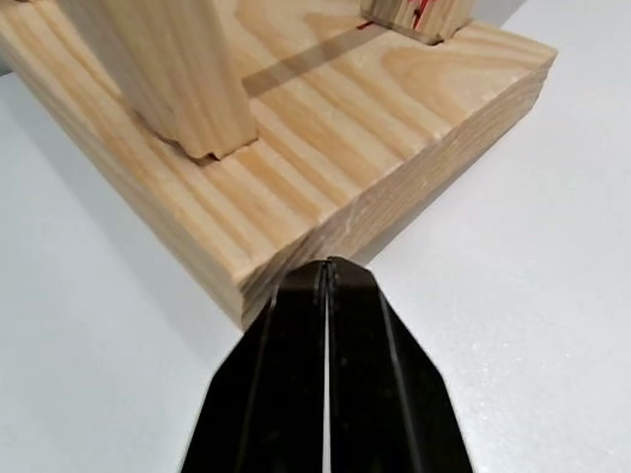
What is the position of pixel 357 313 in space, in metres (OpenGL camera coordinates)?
(0.009, -0.016, -0.073)

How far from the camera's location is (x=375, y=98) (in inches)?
4.55

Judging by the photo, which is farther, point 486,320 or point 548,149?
point 548,149

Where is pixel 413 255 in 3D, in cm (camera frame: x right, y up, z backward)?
(3.4, -0.7, -12.3)

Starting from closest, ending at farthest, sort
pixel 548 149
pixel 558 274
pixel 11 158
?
1. pixel 558 274
2. pixel 548 149
3. pixel 11 158

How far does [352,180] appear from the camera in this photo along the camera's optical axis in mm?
97

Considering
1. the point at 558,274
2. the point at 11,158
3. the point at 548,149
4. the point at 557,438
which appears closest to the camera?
the point at 557,438

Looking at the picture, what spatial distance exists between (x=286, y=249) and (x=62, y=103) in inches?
3.73

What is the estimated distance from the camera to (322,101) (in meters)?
0.116

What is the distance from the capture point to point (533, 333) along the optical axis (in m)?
0.104

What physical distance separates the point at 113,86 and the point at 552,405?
0.530 ft

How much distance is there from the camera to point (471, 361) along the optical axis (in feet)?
0.340

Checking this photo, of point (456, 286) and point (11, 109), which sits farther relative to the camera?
point (11, 109)

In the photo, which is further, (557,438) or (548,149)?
(548,149)

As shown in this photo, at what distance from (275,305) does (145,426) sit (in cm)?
7.1

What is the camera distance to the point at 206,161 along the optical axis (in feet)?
0.338

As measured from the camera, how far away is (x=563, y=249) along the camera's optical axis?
4.49 inches

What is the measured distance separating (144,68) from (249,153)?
0.032m

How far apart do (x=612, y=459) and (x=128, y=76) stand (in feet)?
0.492

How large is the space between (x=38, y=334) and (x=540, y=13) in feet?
0.822

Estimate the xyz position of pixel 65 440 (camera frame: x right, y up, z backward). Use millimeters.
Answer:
(-79, -64, -115)

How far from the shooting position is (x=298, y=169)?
0.100 meters

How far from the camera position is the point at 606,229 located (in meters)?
0.114
